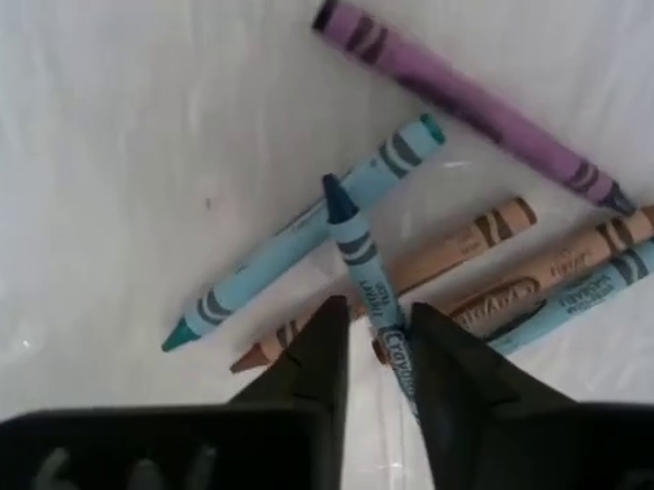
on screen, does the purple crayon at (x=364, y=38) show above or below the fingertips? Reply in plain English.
In the photo, the purple crayon at (x=364, y=38) is above the fingertips.
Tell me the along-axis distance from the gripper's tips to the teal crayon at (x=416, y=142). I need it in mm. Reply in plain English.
Measured along the approach axis, the fingertips are short of the teal crayon at (x=416, y=142) by 6 millimeters.
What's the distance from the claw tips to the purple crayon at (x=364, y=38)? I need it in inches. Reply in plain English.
The separation between the fingertips and the purple crayon at (x=364, y=38) measures 2.6 inches.
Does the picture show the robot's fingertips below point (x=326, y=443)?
No.
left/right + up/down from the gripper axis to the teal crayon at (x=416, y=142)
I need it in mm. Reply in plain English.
To center the teal crayon at (x=416, y=142) on the tool axis, the gripper moves 7 millimeters to the right and 43 millimeters up.
